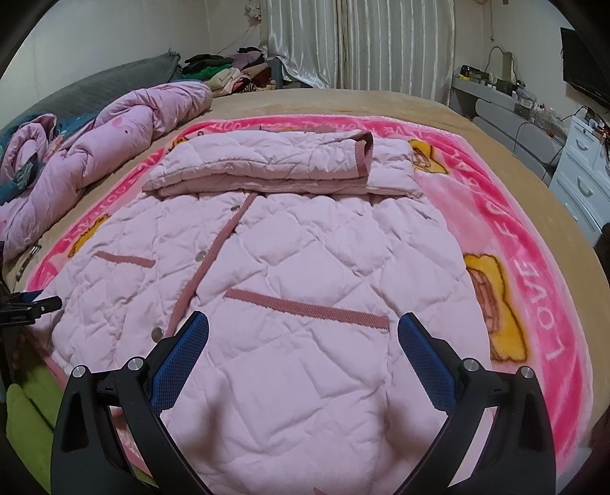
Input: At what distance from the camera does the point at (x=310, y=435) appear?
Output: 11.2 cm
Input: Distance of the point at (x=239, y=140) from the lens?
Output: 38.9 cm
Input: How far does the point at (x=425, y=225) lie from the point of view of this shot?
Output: 25.1 cm
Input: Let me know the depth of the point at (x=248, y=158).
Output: 31.3 cm
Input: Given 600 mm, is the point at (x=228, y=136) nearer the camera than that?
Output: yes
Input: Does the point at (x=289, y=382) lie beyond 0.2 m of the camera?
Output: no
